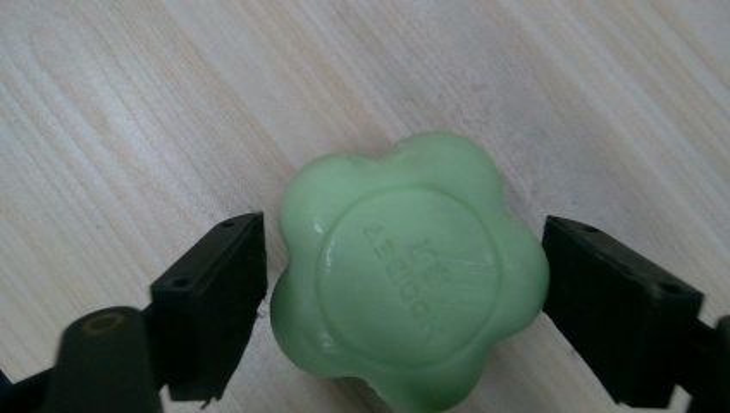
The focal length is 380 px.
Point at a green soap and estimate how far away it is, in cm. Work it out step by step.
Pixel: (412, 283)
Opposite edges: (291, 257), (546, 285)
Apparent span = √((546 − 291)² + (285 − 257)²) = 257 px
True span ≈ 5.5 cm
Depth = focal length × true span ÷ apparent span = 380 × 5.5 ÷ 257 = 8.1 cm
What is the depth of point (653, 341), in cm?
6.1
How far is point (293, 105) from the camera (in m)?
0.114
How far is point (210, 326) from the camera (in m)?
0.065
